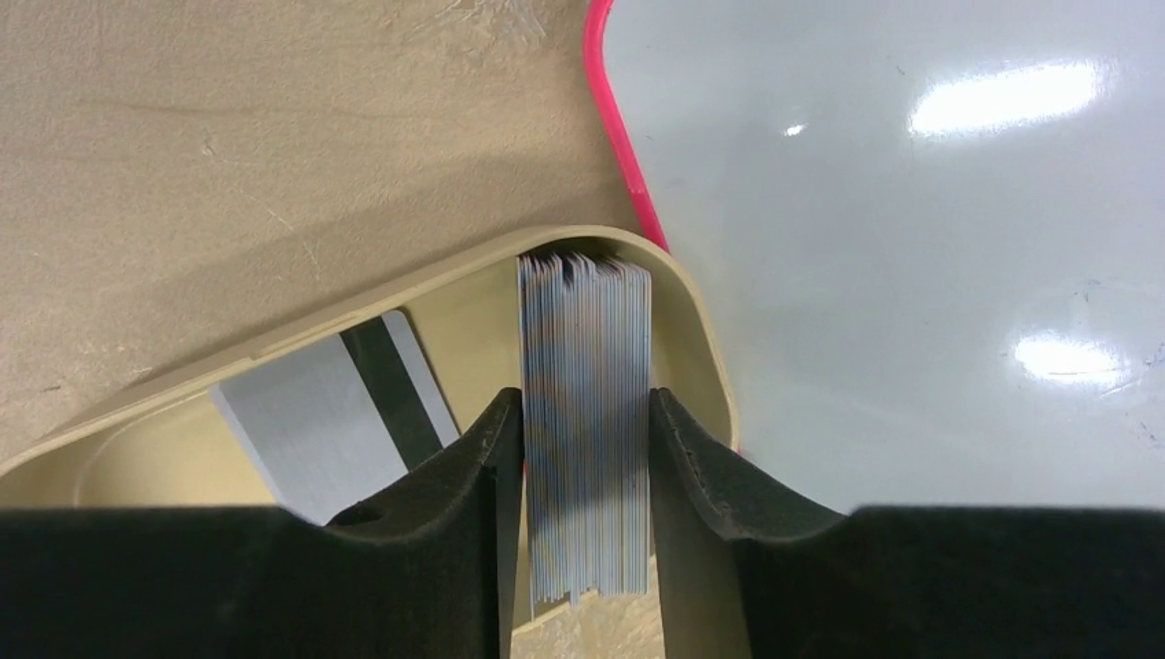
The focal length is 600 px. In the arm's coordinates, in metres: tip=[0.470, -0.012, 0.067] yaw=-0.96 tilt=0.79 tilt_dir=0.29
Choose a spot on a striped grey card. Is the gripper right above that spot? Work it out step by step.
Striped grey card: pixel (584, 295)
Where the gripper would land: (587, 400)
Offset right in the image ≈ -0.002 m
Offset up in the image ≈ 0.026 m
Image right, in the arm's axes = (cos(yaw), sin(yaw)) = (cos(-0.96), sin(-0.96)) = (0.574, -0.819)
Image up, in the arm's axes = (-sin(yaw), cos(yaw)) = (0.819, 0.574)
Move = offset right × image right + offset up × image up = -0.002 × (0.574, -0.819) + 0.026 × (0.819, 0.574) = (0.020, 0.017) m
Goal = tip + move = (0.470, -0.012) + (0.020, 0.017) = (0.490, 0.005) m
Distance to move = √(0.020² + 0.017²) = 0.026 m
Lined up (within 0.02 m)? 0.026 ≥ 0.02, so no
